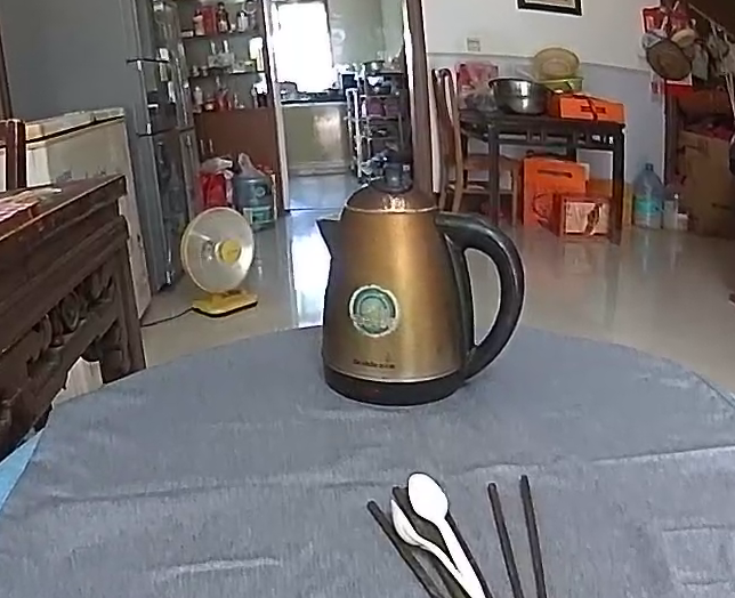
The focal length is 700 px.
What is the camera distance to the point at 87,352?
39.26 inches

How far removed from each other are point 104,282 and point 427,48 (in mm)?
4208

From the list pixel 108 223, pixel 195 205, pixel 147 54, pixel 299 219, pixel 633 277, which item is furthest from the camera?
pixel 299 219

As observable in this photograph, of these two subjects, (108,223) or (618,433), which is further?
(108,223)

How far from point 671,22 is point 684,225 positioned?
1541 millimetres

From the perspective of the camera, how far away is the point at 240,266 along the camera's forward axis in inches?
114.21

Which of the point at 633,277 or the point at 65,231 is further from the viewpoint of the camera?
the point at 633,277

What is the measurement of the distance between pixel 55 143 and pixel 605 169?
378.0cm

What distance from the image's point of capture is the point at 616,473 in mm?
606

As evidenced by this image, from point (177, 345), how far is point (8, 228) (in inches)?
74.24

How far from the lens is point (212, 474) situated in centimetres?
59.1

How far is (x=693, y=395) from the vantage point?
30.44 inches

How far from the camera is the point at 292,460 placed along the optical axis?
614 mm

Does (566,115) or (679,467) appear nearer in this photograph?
(679,467)

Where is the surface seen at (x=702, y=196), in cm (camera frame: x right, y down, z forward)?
(249.6, -87.1, 476.2)

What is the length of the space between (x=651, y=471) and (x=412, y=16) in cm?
461.7

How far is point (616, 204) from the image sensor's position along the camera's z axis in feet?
14.546

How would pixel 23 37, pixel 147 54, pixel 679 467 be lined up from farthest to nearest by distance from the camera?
pixel 147 54 → pixel 23 37 → pixel 679 467

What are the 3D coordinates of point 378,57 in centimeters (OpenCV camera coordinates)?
(15.4, -179.7, 501.4)

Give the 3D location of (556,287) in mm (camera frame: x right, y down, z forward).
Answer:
(913, -89, 3316)

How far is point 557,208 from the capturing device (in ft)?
14.559

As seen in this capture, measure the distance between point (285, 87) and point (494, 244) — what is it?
4.661 meters

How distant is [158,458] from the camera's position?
0.614 meters
